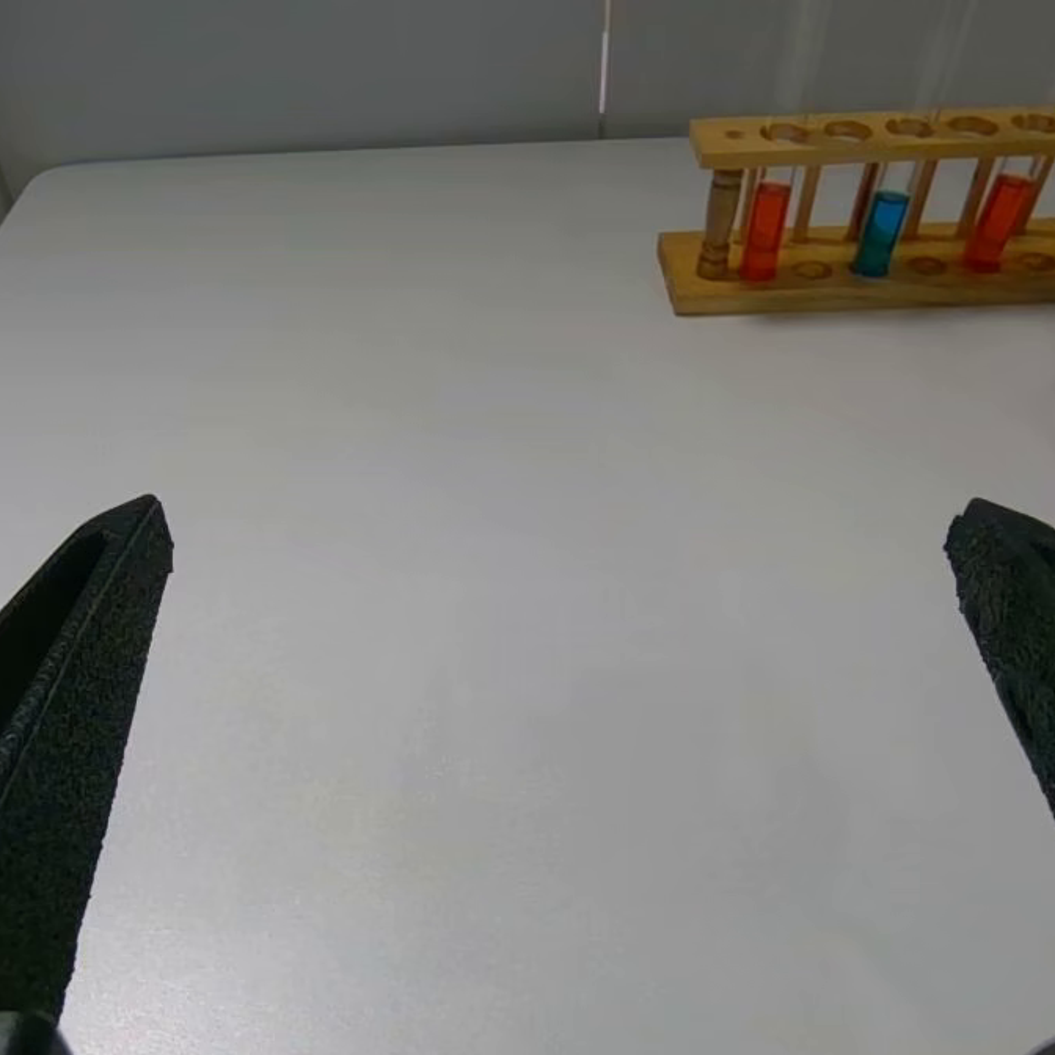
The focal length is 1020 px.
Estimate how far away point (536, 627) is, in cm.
37.3
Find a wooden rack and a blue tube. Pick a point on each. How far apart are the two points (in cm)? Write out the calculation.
Wooden rack: pixel (812, 143), depth ≈ 45.2 cm
Blue tube: pixel (889, 201), depth ≈ 48.0 cm
Offset across the image ≈ 4.9 cm
Depth offset = 48.0 - 45.2 = 2.8 cm
Straight-line distance = √(offset across the image² + depth offset²) = √(4.9² + 2.8²) = 5.6 cm
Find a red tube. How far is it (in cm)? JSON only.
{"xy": [771, 198], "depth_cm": 48.0}
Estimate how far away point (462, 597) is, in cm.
38.4
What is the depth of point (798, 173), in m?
0.587
